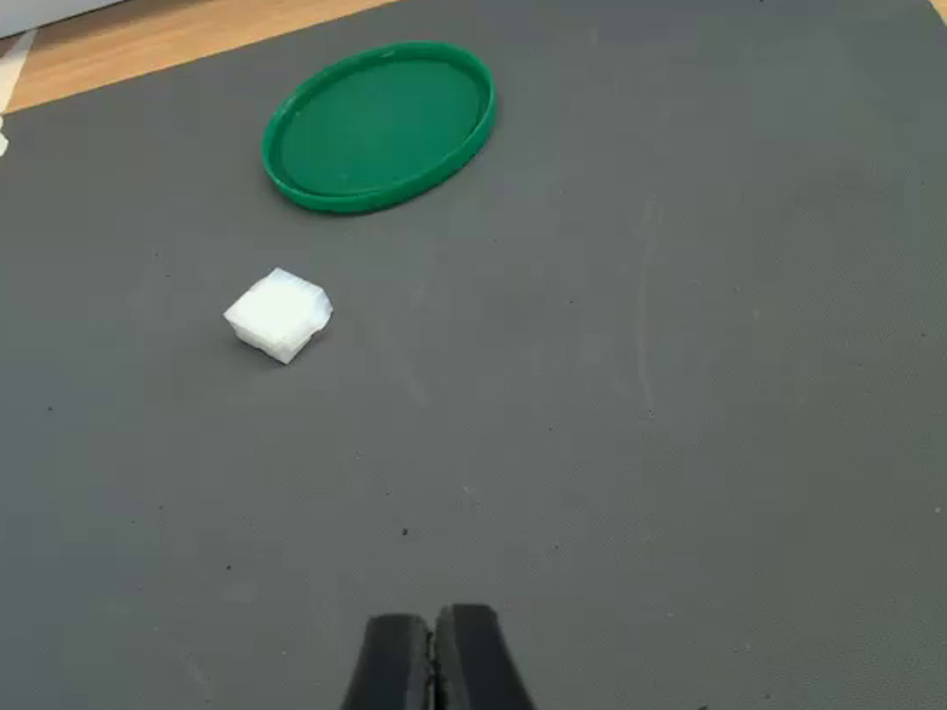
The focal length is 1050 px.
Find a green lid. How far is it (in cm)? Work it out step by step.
Location: (378, 125)
Edges: (270, 177), (492, 76)
Apparent size = √((492 − 270)² + (177 − 76)²) = 244 px
Actual size ≈ 8.4 cm
Depth = focal length × actual size / apparent size = 1050 × 8.4 / 244 = 36.1 cm
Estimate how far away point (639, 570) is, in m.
0.244
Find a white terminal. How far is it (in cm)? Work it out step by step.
Location: (277, 316)
Edges: (250, 344), (310, 284)
Apparent size = √((310 − 250)² + (344 − 284)²) = 85 px
Actual size ≈ 2.6 cm
Depth = focal length × actual size / apparent size = 1050 × 2.6 / 85 = 32.1 cm
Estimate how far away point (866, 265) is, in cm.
27.7
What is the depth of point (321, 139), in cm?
38.1
